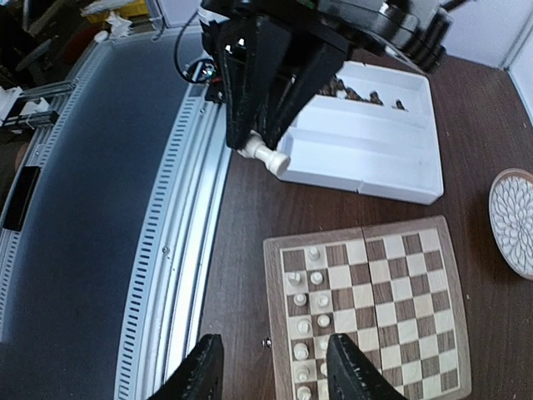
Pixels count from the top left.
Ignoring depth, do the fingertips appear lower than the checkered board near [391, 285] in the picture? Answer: Yes.
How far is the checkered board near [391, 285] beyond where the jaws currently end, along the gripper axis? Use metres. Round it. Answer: I'd say 0.21 metres.
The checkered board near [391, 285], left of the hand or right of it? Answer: Looks like right.
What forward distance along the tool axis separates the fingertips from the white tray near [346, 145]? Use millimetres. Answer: The white tray near [346, 145] is 406 millimetres ahead.
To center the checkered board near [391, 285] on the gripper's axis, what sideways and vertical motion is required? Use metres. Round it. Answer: Move 0.16 metres to the right and 0.17 metres down.
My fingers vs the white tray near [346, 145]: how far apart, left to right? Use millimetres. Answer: My estimate is 128 millimetres to the right.
